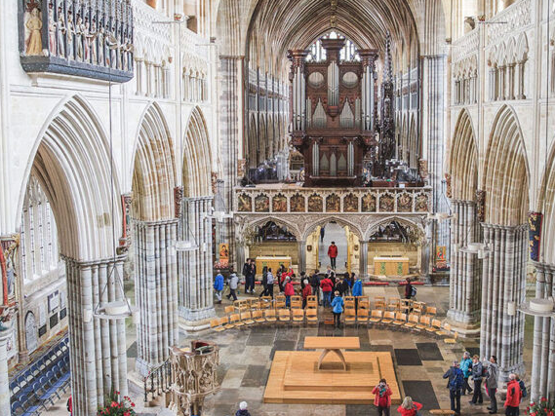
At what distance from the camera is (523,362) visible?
17.7 m

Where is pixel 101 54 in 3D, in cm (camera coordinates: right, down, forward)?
(-320, -282, 1186)

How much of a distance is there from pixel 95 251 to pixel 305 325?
425 inches

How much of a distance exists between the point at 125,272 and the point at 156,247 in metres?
11.6

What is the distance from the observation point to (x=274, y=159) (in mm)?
52298

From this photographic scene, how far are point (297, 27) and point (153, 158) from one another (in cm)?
4779

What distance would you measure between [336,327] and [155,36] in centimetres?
1138

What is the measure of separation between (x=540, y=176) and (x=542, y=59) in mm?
2341

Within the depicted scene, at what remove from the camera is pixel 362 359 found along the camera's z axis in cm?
1754

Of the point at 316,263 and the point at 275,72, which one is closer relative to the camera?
the point at 316,263

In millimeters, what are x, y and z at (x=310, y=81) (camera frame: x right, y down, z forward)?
(1866, -7104, 35910)

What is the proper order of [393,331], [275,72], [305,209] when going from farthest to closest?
[275,72]
[305,209]
[393,331]

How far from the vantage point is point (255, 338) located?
69.4 ft

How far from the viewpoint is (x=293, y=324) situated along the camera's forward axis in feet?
73.8

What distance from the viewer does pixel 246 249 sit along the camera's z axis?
29865 millimetres

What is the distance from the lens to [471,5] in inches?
884

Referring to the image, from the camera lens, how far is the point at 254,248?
32.8 meters

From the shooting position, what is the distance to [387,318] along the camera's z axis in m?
22.2

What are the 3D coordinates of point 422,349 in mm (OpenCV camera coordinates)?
(4464, 4316, 20008)

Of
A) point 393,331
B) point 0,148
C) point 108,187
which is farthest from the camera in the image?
point 393,331

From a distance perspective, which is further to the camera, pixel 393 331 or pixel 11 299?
pixel 393 331

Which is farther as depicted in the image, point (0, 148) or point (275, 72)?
point (275, 72)

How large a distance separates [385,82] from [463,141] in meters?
36.6
